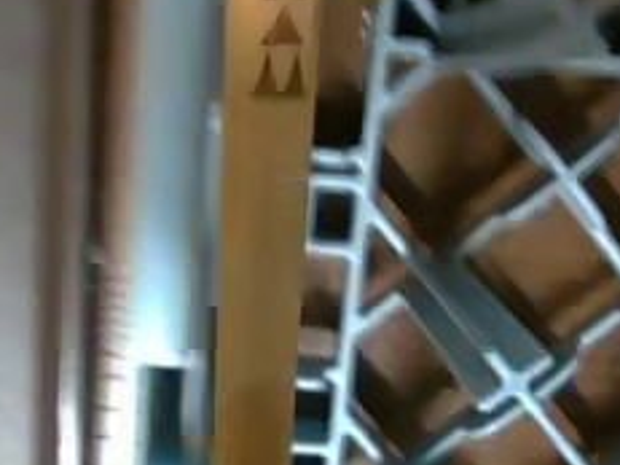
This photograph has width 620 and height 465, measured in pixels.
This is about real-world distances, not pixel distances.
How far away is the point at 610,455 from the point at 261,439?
0.585 ft

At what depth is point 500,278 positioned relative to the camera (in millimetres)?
228

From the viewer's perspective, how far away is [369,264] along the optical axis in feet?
0.71

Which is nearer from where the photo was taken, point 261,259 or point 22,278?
point 261,259

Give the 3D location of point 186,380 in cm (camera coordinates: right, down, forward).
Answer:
(-1.9, 2.2, 13.0)

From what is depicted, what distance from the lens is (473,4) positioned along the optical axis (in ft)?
0.67

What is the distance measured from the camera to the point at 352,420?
217 mm

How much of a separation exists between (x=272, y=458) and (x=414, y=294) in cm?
13.4

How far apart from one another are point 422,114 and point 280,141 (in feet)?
0.48

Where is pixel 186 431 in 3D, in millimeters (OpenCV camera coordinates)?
(-19, 31, 131)

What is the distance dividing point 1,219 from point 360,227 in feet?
0.30

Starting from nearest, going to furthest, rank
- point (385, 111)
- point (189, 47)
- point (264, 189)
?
point (264, 189)
point (189, 47)
point (385, 111)

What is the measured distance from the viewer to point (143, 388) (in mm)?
127

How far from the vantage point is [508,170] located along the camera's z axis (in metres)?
0.22

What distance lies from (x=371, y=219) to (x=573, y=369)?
60 millimetres

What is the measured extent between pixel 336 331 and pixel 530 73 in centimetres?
7.6

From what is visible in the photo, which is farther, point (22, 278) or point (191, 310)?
point (22, 278)

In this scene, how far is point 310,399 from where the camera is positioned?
0.22 m

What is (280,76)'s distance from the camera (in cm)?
7.6

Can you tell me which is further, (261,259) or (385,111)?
(385,111)

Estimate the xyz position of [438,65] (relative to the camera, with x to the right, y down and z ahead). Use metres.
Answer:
(0.028, -0.037, 0.203)

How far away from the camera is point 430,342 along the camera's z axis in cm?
22.9

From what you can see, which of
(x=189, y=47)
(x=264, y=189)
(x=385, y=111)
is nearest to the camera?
(x=264, y=189)
